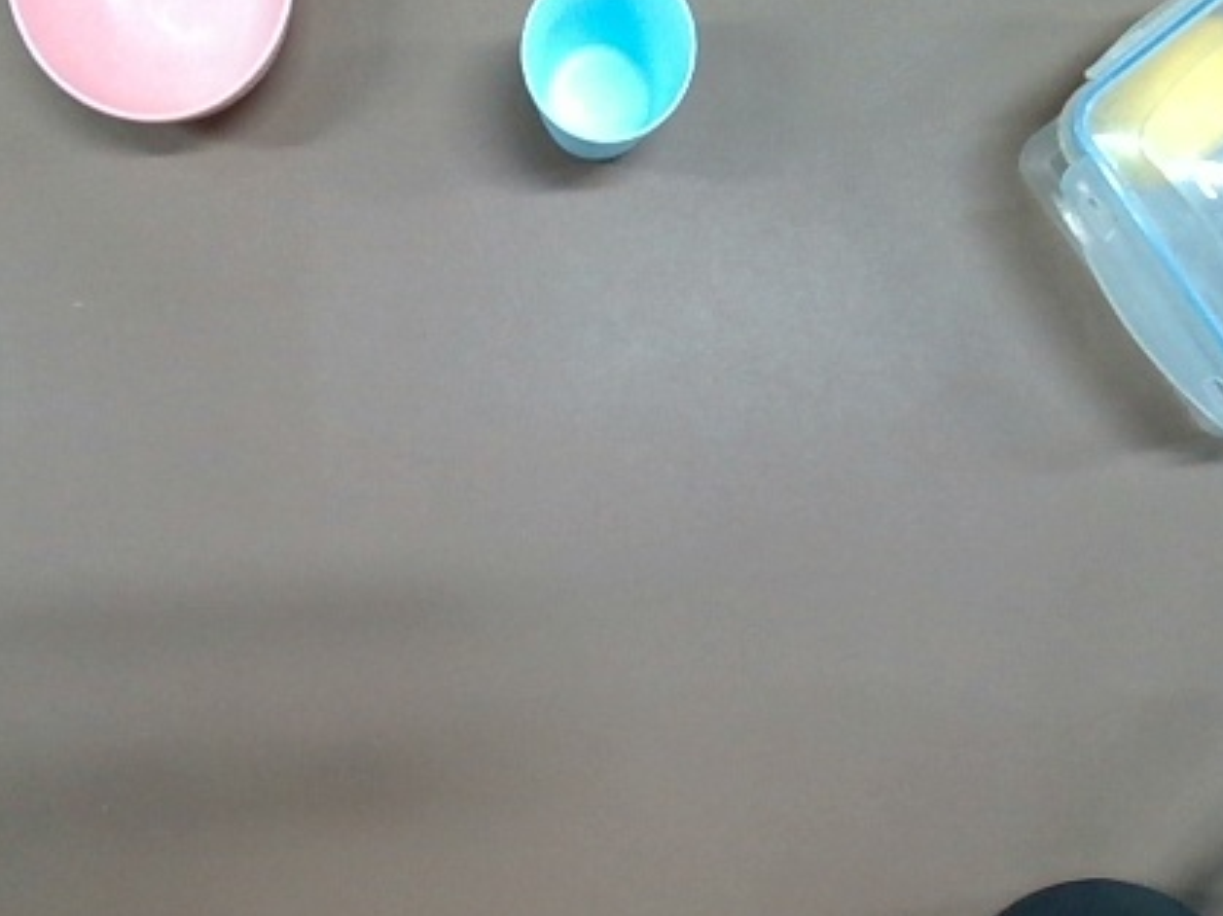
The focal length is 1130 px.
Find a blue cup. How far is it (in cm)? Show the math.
Location: (611, 33)
Edge pixels: (531, 92), (691, 12)
Apparent size = √((691 - 531)² + (92 - 12)²) = 179 px
Actual size ≈ 8.1 cm
Distance = focal length · actual size / apparent size = 1130 · 8.1 / 179 = 51.1 cm
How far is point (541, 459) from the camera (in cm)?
60.0
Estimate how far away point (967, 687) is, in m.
0.613
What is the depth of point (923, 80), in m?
0.563
